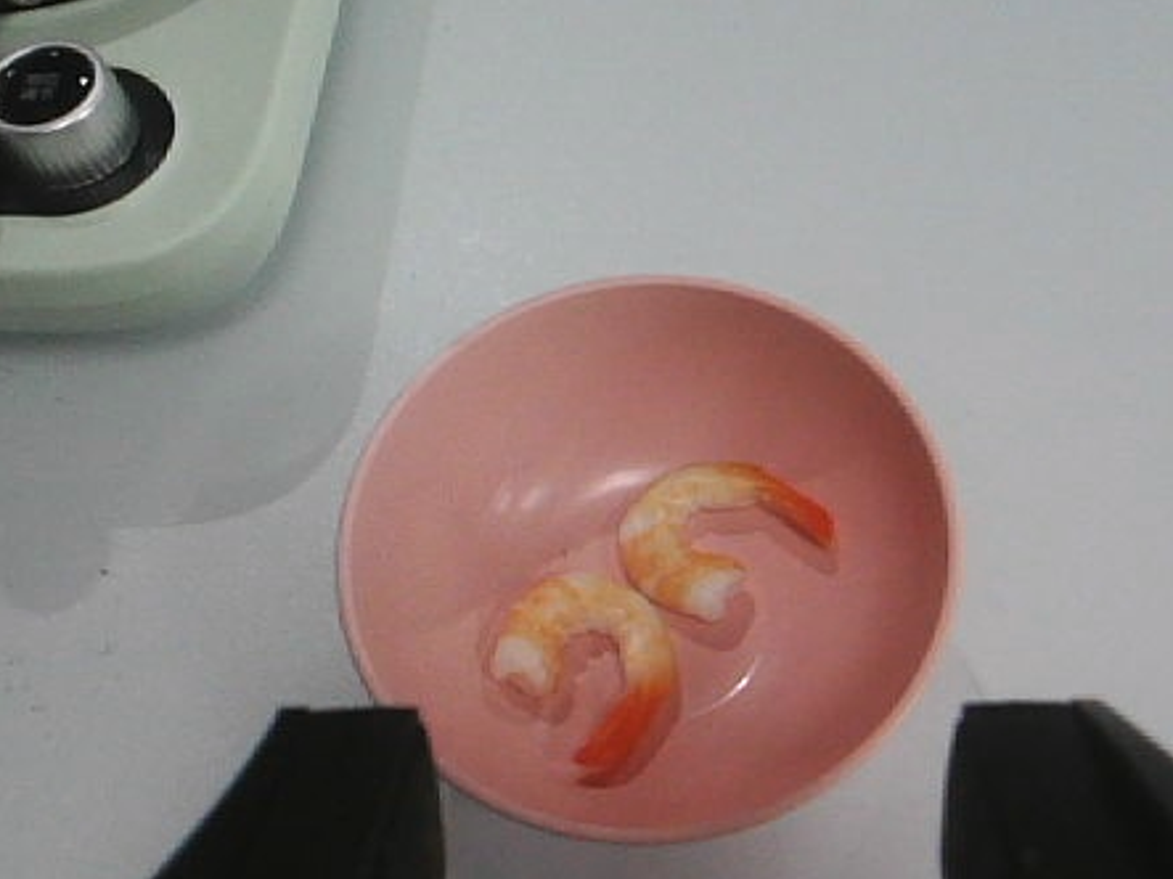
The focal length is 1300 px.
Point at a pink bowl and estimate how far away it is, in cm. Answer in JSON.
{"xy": [496, 483], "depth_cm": 33.4}
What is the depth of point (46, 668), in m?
0.340
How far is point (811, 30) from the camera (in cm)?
44.6
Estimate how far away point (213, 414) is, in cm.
37.7
